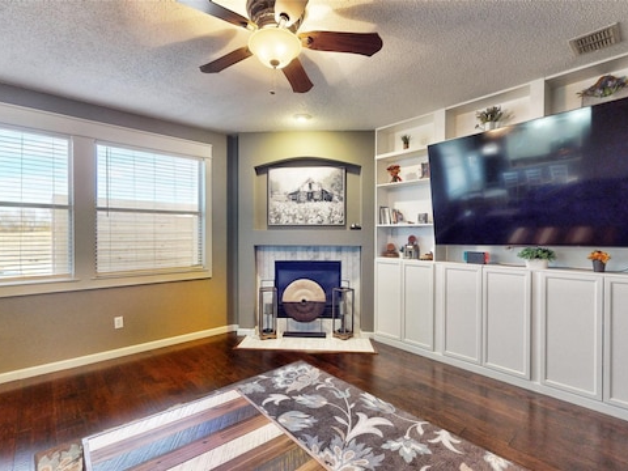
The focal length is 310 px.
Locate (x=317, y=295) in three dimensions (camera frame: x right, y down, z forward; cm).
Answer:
(4, 74, 390)

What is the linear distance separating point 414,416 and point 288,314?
6.42 ft

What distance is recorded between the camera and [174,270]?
12.3 feet

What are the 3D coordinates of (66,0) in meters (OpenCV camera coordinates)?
(-1.39, -1.32, 1.72)

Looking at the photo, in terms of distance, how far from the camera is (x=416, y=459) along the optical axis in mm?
1739

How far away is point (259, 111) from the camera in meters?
3.31

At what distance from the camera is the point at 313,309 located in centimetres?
380

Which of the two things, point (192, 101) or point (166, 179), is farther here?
point (166, 179)

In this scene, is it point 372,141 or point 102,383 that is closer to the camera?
point 102,383

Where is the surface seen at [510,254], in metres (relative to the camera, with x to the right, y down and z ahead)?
(1.90, 0.18, 3.07)

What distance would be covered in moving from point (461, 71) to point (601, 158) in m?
1.18

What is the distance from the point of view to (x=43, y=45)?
2.12 meters

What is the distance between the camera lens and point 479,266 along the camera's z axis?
3004 millimetres

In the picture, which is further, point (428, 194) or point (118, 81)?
point (428, 194)

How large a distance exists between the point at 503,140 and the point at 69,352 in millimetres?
4437

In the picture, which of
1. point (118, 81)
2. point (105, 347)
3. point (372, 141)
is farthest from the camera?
point (372, 141)

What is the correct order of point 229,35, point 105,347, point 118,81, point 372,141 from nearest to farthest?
1. point 229,35
2. point 118,81
3. point 105,347
4. point 372,141

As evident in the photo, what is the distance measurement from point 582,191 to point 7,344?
4875mm

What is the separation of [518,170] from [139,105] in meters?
3.62

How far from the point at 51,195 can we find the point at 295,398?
293 centimetres

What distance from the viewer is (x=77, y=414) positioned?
2227mm

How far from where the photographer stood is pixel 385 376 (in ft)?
9.48

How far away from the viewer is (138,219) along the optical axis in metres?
3.52
